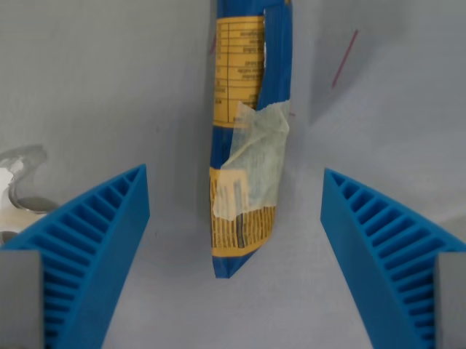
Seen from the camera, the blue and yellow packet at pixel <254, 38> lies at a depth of 19.2 cm.
